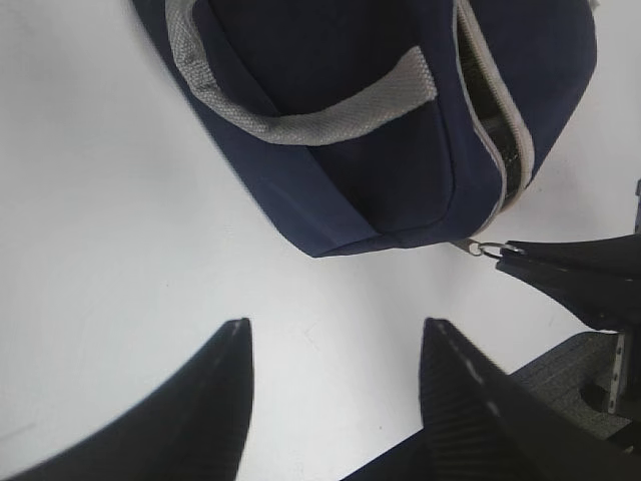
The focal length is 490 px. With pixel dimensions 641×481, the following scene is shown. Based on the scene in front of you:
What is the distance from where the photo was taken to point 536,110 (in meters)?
0.250

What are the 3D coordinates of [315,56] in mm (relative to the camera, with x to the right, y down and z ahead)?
(-2, -70, 206)

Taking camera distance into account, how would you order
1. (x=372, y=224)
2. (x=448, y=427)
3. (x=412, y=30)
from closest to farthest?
(x=448, y=427)
(x=412, y=30)
(x=372, y=224)

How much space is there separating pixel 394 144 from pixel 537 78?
0.327 ft

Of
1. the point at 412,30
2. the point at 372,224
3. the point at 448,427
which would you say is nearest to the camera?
the point at 448,427

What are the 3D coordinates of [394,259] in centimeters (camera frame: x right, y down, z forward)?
(6.1, 2.9, 40.8)

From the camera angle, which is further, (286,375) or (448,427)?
(286,375)

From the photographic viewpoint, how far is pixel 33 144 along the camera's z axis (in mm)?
330

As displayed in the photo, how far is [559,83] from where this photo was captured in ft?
0.827

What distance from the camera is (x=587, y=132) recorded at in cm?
46.3

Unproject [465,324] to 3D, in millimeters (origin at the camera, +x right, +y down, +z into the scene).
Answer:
(126, 87, 429)

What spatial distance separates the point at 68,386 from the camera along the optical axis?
1.113 ft

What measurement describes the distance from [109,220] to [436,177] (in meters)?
0.245

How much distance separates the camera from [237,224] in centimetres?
37.0

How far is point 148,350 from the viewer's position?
0.354 meters

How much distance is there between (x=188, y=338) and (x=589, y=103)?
411 millimetres

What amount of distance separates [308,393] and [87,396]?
15.9 centimetres

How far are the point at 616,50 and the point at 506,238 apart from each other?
215 mm

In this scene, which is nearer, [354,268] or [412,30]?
[412,30]

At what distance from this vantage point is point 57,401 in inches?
13.29

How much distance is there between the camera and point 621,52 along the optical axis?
1.553 ft

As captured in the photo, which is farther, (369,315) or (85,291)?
(369,315)

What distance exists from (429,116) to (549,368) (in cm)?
37.9
